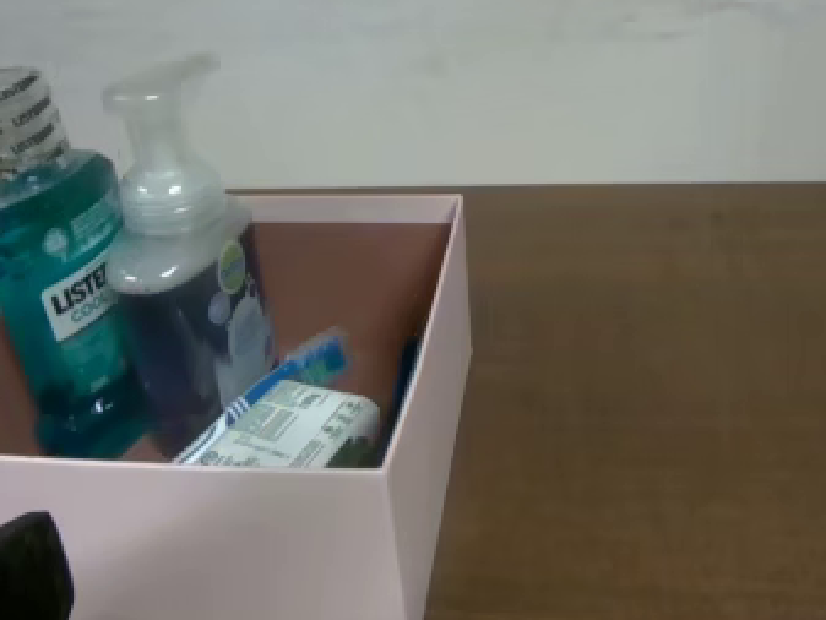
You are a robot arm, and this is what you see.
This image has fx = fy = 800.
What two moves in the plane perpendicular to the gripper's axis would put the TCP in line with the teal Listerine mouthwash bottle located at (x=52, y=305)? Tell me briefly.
It's 16.2 centimetres left and 7.8 centimetres down.
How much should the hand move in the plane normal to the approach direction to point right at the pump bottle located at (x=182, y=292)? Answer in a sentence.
It's 11.2 centimetres left and 7.6 centimetres down in the gripper's frame.
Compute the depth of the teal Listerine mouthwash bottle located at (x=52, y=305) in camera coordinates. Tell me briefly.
32.2 centimetres.
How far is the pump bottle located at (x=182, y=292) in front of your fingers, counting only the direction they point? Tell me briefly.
Looks like 22.2 centimetres.
